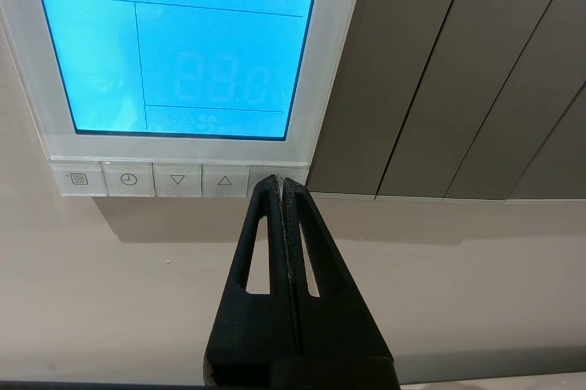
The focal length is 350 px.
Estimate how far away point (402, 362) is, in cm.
29.0
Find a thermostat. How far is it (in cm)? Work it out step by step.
Location: (177, 85)
Opposite edges: (27, 98), (327, 98)
Size in pixels = 327 - 27 = 300 px
Physical size ≈ 8.6 cm
Distance from the camera = focal length × physical size / size in pixels = 350 × 8.6 / 300 = 10.0 cm
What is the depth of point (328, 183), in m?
0.131
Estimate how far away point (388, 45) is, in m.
0.101
